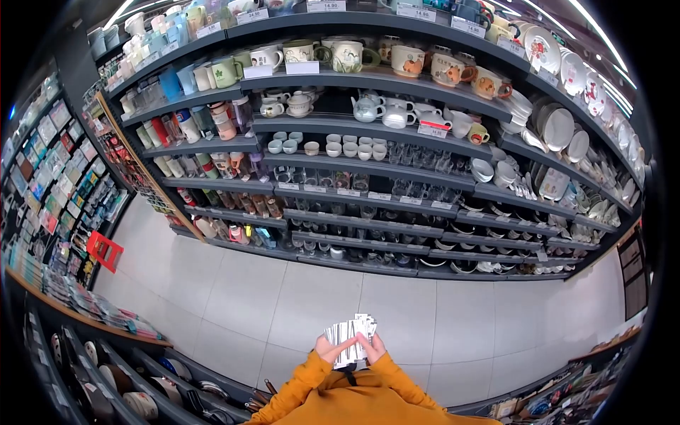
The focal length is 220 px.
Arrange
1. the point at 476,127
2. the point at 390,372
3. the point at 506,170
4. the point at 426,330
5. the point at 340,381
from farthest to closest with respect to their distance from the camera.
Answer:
the point at 426,330, the point at 506,170, the point at 476,127, the point at 340,381, the point at 390,372

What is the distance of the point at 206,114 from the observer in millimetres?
797

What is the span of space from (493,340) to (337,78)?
6.863ft

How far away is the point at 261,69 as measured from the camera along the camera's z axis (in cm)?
53.6

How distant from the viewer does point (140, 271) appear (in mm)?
1671

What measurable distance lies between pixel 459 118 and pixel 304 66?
0.521m

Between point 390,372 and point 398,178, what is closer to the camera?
point 390,372

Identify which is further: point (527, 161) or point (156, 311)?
point (156, 311)

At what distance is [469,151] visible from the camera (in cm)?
75.1

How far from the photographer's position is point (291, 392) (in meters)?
0.354

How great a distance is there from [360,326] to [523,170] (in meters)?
1.168

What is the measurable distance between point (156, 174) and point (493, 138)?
6.103 feet

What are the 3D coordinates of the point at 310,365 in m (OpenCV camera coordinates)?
(-0.038, 0.324, 0.395)

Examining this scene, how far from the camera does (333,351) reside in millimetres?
421

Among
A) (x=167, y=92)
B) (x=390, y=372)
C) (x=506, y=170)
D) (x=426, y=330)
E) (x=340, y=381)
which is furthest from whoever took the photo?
(x=426, y=330)

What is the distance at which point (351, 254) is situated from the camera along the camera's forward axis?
57.70 inches

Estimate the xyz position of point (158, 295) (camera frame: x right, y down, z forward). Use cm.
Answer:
(-163.8, 75.9, 152.8)

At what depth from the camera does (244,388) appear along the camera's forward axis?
3.297 feet

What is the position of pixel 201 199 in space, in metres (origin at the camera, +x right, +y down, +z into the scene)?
(-0.891, -0.124, 1.348)

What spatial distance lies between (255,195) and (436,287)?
58.14 inches

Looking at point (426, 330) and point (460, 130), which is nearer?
point (460, 130)

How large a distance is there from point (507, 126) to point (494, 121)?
10.1 cm

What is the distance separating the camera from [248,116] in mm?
850
